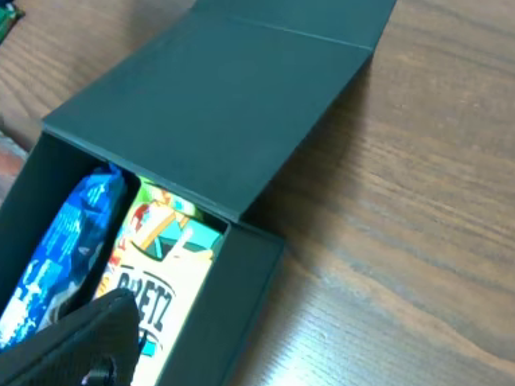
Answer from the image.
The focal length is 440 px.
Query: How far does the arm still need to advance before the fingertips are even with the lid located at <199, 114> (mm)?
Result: About 236 mm.
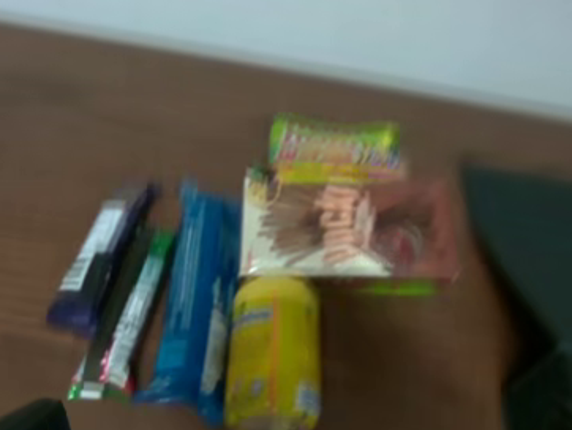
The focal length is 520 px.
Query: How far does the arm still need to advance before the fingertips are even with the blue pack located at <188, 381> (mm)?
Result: About 164 mm.
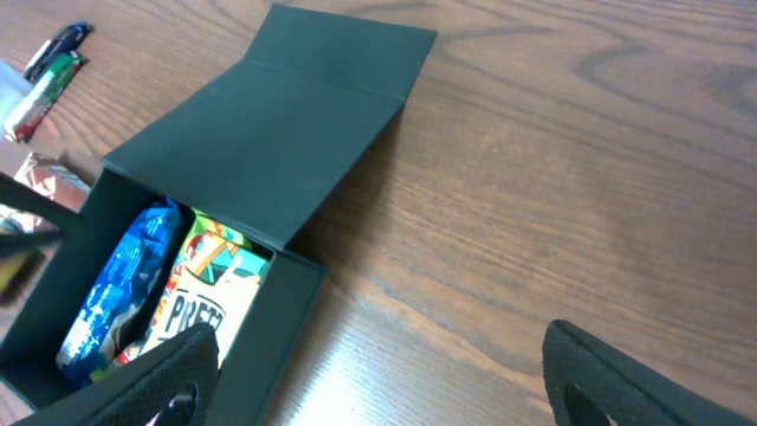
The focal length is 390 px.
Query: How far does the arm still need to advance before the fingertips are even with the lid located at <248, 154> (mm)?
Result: About 234 mm.
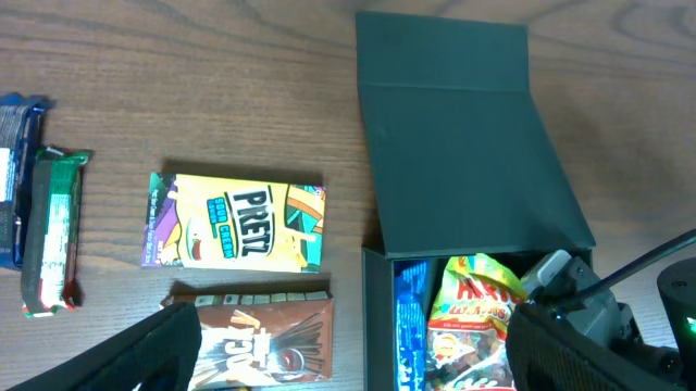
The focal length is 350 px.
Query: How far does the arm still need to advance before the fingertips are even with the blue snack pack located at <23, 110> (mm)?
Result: About 212 mm.
